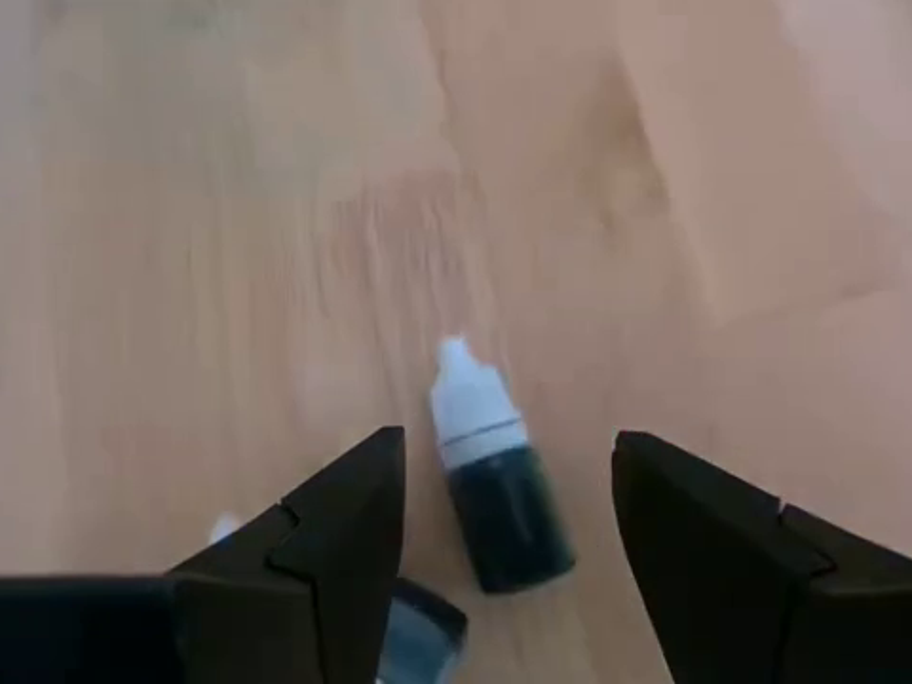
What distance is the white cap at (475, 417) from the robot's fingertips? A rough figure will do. 1 cm
